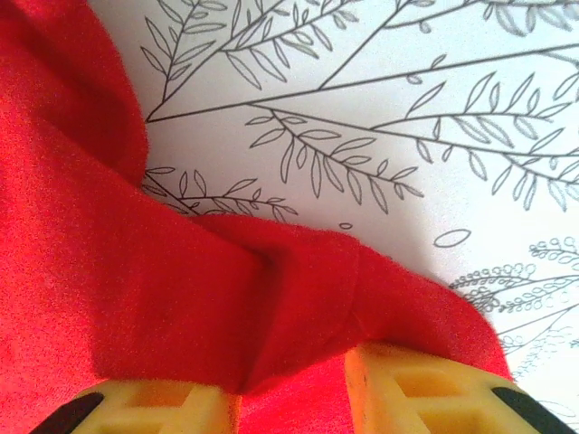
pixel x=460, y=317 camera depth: 3.2 inches.
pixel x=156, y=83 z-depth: 3.1 inches.
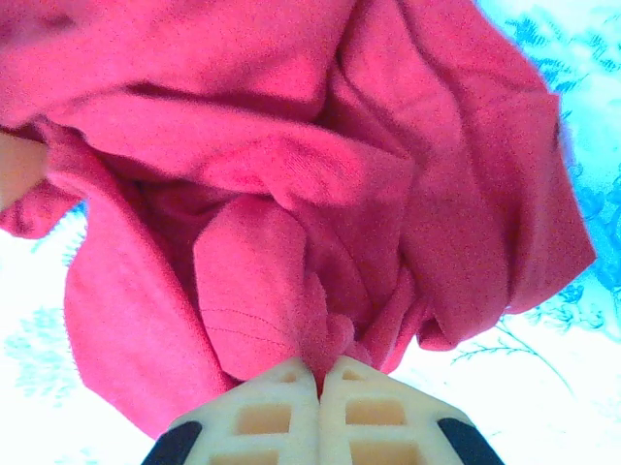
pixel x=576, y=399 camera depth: 7.3 inches.
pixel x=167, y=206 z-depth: 6.3 inches.
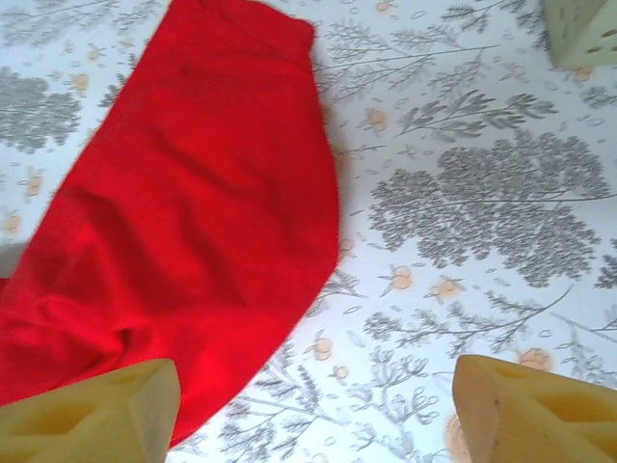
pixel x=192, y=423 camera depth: 8.7 inches.
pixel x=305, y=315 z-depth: 9.9 inches.
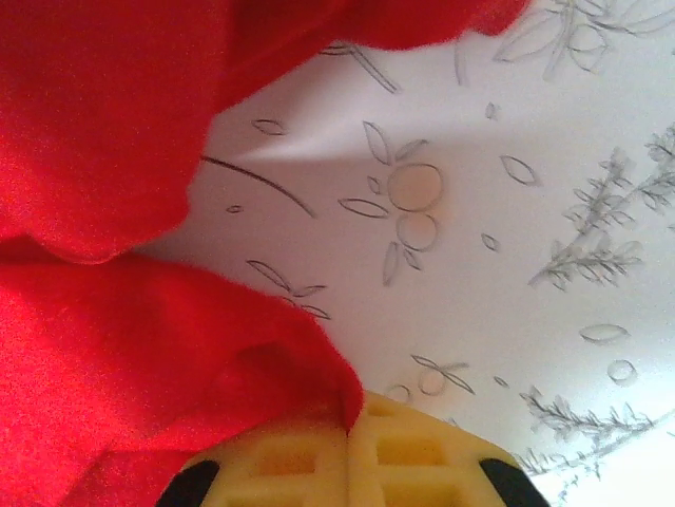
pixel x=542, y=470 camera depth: 4.0 inches.
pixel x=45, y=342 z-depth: 3.1 inches.
